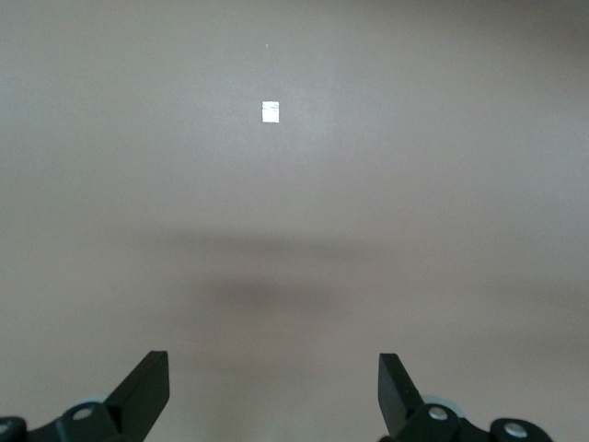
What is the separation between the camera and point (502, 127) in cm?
55.2

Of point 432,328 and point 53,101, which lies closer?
point 53,101

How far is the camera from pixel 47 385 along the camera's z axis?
1.918 feet

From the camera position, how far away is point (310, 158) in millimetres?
546

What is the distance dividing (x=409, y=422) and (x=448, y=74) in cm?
55.3

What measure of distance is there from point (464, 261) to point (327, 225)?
0.237 meters

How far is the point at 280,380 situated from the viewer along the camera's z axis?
0.605 metres

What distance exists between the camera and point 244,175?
545 mm

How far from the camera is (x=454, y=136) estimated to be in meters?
0.551

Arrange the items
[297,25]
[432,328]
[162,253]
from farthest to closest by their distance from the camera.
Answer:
[432,328] → [162,253] → [297,25]

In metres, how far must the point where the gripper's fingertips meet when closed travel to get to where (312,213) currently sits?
0.405

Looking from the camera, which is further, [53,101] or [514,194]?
[514,194]

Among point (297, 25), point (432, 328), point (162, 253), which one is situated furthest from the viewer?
point (432, 328)

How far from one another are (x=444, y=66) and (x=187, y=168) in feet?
1.371

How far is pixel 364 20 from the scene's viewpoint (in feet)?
1.692

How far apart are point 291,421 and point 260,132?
0.491 meters

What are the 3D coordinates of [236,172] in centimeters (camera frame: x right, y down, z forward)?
(-9.3, -8.0, 54.4)

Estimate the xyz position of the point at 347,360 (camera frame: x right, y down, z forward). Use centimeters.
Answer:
(8.5, 23.0, 60.5)

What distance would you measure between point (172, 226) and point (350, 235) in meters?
0.279

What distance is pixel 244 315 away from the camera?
58.2 centimetres

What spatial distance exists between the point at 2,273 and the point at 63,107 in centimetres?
27.6

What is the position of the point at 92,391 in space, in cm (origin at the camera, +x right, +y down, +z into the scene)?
(-34.2, 27.9, 59.1)

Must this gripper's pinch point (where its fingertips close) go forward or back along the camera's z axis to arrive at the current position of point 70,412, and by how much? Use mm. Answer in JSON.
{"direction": "back", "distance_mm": 60}

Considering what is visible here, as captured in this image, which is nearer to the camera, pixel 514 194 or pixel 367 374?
pixel 514 194

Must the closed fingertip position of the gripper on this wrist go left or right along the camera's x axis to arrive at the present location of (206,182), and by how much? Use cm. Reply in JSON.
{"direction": "left", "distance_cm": 12.8}

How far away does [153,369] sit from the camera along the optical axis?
0.135m

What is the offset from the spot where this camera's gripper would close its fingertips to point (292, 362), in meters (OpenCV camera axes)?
(0.002, 0.169, 0.436)
